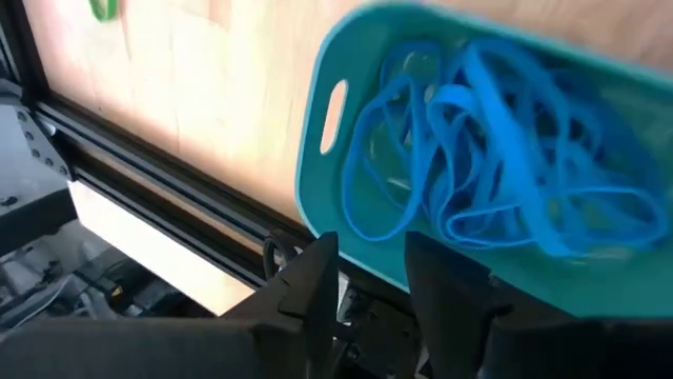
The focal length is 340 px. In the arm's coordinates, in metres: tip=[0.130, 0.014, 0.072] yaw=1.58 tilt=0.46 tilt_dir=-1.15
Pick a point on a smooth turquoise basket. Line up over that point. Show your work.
Smooth turquoise basket: at (327, 158)
Spot straight below the gripper: (411, 181)
Gap right in the picture ≈ -0.037 m
Gap up in the picture ≈ 0.007 m
Picture right, in the arm's axes = (cos(yaw), sin(yaw)) = (cos(1.58), sin(1.58)) = (-0.009, 1.000)
Picture up, in the arm's axes = (-sin(yaw), cos(yaw)) = (-1.000, -0.009)
Move = gap right × picture right + gap up × picture up = -0.037 × (-0.009, 1.000) + 0.007 × (-1.000, -0.009) = (-0.007, -0.037) m
Target = tip + move = (0.130, 0.014) + (-0.007, -0.037) = (0.123, -0.023) m
Length of the move = √((-0.007)² + (-0.037)²) = 0.038 m
Lined up before moving (within 0.02 m)? 0.038 ≥ 0.02, so no
